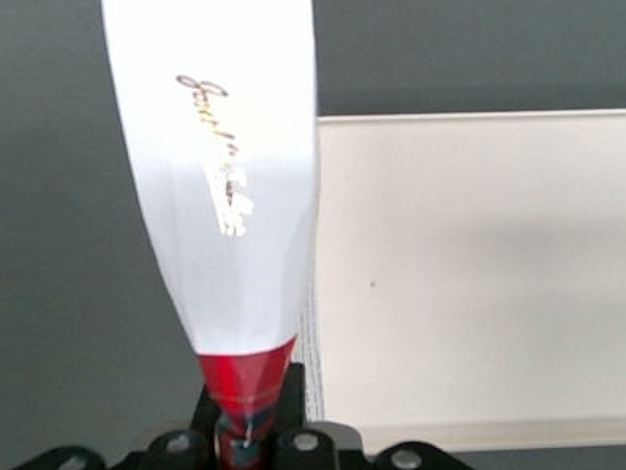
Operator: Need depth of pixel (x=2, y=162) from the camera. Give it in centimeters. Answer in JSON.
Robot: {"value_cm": 44.2}
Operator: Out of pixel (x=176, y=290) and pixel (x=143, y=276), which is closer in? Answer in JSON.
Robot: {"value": "pixel (x=176, y=290)"}
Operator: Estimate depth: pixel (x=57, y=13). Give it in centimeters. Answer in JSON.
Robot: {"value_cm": 42.0}
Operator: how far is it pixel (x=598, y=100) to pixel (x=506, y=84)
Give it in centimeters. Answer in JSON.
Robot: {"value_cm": 7.0}
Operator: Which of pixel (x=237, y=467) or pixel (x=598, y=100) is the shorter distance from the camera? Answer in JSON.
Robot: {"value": "pixel (x=237, y=467)"}
